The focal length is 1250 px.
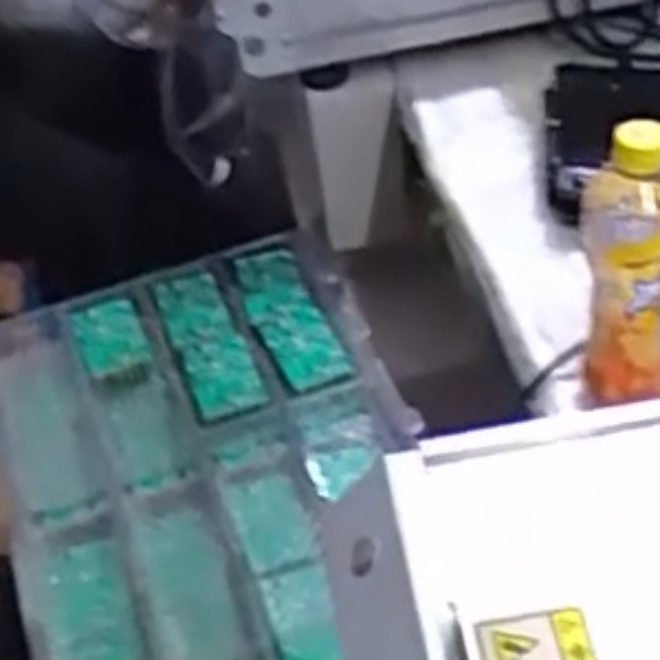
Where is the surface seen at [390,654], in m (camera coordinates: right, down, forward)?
(0.030, 0.160, 0.608)

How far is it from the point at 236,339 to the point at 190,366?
0.058m

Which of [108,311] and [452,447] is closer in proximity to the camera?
[452,447]

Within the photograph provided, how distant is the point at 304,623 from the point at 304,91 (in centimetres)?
52.0

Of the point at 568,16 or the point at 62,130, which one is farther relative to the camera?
the point at 62,130

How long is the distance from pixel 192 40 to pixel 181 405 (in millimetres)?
639

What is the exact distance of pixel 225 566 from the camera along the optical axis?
103.8cm

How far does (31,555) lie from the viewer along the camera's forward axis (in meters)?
1.074

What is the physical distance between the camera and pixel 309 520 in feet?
3.472

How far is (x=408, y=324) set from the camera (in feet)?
4.429

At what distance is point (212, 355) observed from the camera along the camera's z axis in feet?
3.871

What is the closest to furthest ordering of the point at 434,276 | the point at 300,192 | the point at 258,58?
the point at 258,58, the point at 434,276, the point at 300,192

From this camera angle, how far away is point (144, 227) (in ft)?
4.919

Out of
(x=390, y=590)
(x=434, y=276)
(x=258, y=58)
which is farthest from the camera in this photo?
(x=434, y=276)

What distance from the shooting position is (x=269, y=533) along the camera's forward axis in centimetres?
105.7

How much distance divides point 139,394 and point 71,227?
401mm

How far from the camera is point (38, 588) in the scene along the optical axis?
1053mm

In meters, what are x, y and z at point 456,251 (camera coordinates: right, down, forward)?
(0.102, -0.062, 1.012)

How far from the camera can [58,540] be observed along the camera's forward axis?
1.073 m

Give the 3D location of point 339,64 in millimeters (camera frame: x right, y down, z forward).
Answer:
(10, -254, 1236)

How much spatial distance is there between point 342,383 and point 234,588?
21.6 cm

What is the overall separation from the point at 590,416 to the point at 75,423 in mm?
665
